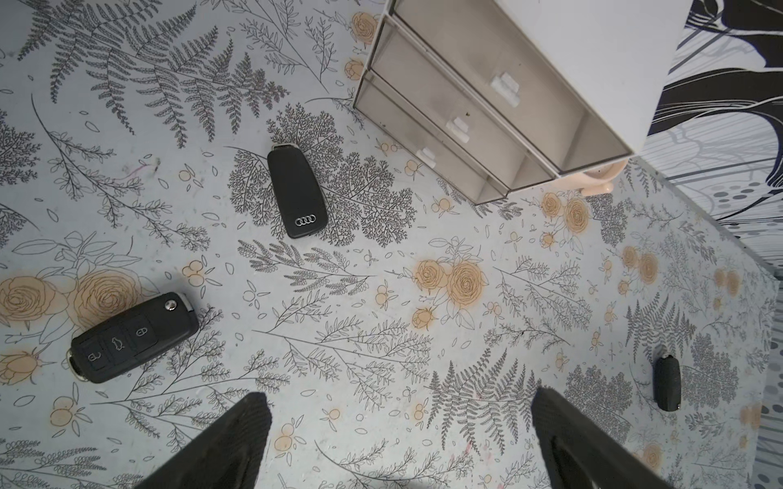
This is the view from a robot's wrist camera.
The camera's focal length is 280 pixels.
- How wide is the Audi fob where the fingers would close on it?
a: 1.6 centimeters b: 3.4 centimeters
- b
- What's the straight distance from the flip key located at [133, 337] over to the Audi fob located at [298, 192]?
a: 24.2 centimeters b: 13.8 centimeters c: 7.8 centimeters d: 42.5 centimeters
- b
- Give the true size of the Audi fob along its longest axis.
a: 6.8 centimeters b: 4.5 centimeters
- a
